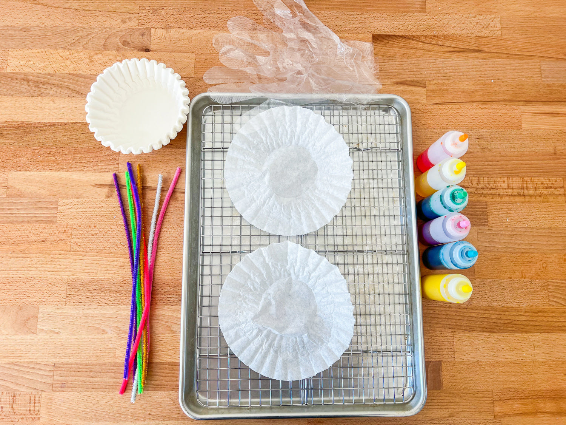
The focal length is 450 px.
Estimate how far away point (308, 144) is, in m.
0.650
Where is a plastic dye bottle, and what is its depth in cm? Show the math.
Position in the image: (443, 150)
Opposite edges: (416, 165), (467, 136)
Size in the image = sqrt((467 - 416)**2 + (165 - 136)**2) = 59 px
Real size ~ 7.7 cm
Distance from the camera = focal length * real size / size in the image = 450 * 7.7 / 59 = 58.7 cm
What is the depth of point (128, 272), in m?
0.639
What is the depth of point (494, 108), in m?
0.704
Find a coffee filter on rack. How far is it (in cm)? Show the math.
Position in the image: (286, 312)
Opposite edges: (240, 261), (332, 363)
Size in the image = sqrt((332 - 240)**2 + (363 - 261)**2) = 137 px
Real size ~ 18.3 cm
Distance from the camera = focal length * real size / size in the image = 450 * 18.3 / 137 = 60.1 cm
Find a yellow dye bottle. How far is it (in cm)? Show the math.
Position in the image: (446, 288)
Opposite edges: (422, 285), (472, 289)
Size in the image = sqrt((472 - 422)**2 + (289 - 285)**2) = 50 px
Real size ~ 6.4 cm
Distance from the camera = focal length * real size / size in the image = 450 * 6.4 / 50 = 57.6 cm
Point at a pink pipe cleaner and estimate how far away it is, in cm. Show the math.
Position in the image: (151, 267)
Opposite edges: (120, 393), (178, 166)
Size in the image = sqrt((178 - 120)**2 + (393 - 166)**2) = 234 px
Real size ~ 32.0 cm
Distance from the camera = focal length * real size / size in the image = 450 * 32.0 / 234 = 61.5 cm
